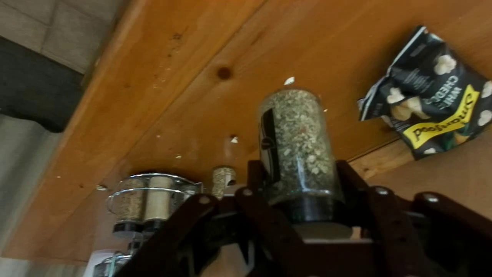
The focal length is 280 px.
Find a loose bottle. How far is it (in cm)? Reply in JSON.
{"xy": [221, 178], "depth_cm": 47.7}
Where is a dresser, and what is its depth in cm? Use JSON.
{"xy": [188, 119], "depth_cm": 38.0}
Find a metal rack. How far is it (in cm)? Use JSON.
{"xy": [153, 188], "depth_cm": 44.7}
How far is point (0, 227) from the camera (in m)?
1.163
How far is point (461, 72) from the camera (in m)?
0.292
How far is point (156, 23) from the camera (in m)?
0.259
